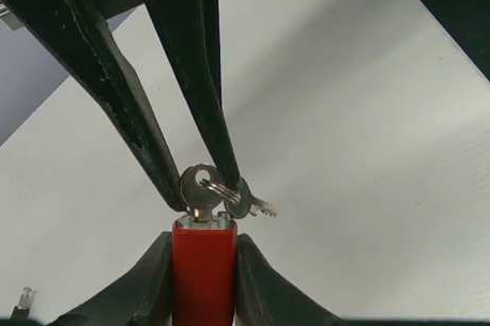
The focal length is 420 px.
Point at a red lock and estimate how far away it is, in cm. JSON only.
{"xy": [203, 252], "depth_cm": 11.3}
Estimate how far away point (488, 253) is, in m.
0.215
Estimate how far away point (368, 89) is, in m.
0.292
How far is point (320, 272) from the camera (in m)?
0.270
